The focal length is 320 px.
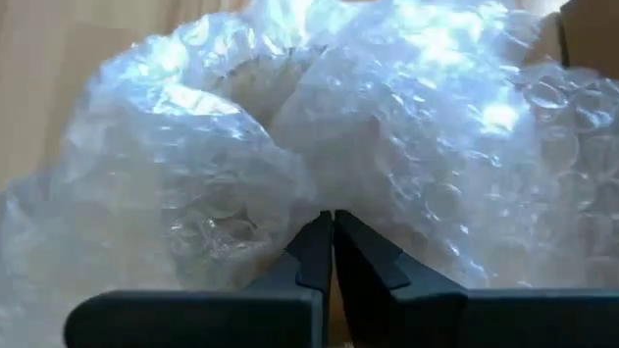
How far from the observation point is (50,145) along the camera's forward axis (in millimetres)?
164

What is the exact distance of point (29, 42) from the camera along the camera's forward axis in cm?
16.9

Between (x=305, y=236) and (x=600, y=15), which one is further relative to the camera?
(x=600, y=15)

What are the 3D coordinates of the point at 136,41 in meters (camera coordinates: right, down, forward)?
(-0.097, -0.074, 0.177)

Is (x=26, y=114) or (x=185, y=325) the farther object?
(x=26, y=114)

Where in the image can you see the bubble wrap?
(321, 188)

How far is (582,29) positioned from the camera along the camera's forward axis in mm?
211

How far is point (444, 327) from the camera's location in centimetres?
3.9

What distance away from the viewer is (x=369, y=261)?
6.9cm

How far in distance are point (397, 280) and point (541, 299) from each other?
2.8 centimetres

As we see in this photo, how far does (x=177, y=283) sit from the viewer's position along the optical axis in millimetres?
119

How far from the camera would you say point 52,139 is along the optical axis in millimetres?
165

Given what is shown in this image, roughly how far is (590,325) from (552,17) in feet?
0.855

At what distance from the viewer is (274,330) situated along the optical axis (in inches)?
1.42

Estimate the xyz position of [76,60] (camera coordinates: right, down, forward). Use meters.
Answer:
(-0.127, -0.062, 0.171)

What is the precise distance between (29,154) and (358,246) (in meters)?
0.180

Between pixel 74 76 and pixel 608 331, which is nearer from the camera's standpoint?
pixel 608 331

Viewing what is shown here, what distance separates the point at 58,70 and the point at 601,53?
32.3cm
